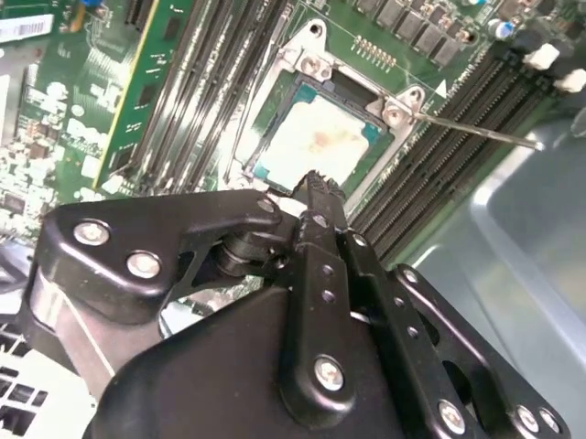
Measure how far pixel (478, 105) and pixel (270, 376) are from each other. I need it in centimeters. 16.6 centimeters
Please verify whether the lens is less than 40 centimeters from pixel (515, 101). yes
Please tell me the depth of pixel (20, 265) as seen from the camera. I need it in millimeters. 233 millimeters
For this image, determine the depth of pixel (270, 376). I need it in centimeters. 6.4 centimeters
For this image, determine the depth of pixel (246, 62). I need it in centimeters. 16.3 centimeters
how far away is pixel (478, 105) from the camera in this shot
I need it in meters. 0.173 meters
